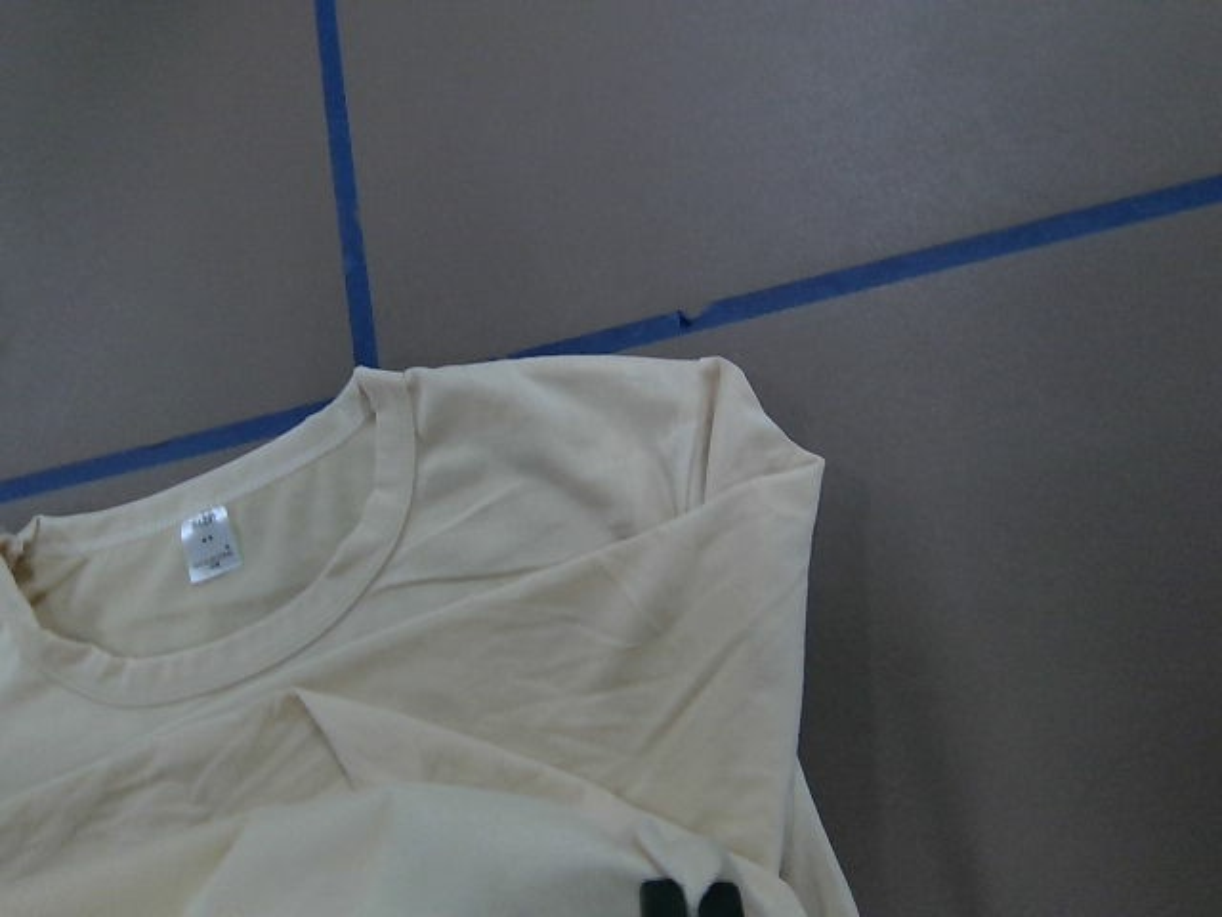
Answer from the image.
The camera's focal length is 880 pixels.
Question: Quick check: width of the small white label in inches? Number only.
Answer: 0.8

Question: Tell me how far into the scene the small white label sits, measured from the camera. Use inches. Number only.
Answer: 13.5

